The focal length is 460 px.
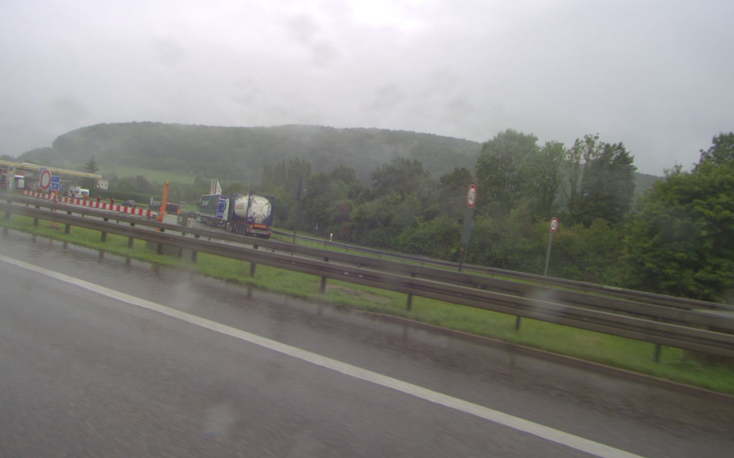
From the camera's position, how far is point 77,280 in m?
7.62

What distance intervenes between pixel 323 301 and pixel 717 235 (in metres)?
21.3

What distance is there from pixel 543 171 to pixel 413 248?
2570cm

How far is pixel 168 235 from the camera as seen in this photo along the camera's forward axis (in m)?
11.7

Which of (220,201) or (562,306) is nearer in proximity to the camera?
(562,306)

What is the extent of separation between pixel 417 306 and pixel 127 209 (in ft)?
33.2

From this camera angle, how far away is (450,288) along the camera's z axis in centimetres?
831

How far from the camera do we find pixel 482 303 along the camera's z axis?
319 inches

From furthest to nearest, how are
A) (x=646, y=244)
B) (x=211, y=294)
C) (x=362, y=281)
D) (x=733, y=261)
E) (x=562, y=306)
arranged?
(x=646, y=244)
(x=733, y=261)
(x=362, y=281)
(x=211, y=294)
(x=562, y=306)

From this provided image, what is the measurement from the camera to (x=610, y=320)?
282 inches

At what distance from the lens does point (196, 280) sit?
1022 centimetres

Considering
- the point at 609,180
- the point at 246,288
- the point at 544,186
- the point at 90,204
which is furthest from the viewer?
the point at 544,186

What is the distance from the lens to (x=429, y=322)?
8.09 metres

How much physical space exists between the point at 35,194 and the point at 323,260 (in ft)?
48.1

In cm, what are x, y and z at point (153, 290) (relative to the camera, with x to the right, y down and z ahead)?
(-368, 102, 769)

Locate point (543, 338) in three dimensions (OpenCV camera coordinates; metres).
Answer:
(2.87, 1.73, 7.72)

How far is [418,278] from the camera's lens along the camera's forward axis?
8.94 meters

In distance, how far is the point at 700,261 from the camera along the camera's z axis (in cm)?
2166

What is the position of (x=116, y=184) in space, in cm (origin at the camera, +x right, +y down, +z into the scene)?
(-845, -144, 1493)

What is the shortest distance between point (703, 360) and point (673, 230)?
56.5ft

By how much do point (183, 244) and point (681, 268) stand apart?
21681mm

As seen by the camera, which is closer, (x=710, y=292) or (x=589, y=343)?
(x=589, y=343)

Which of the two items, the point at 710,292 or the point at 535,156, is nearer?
the point at 710,292
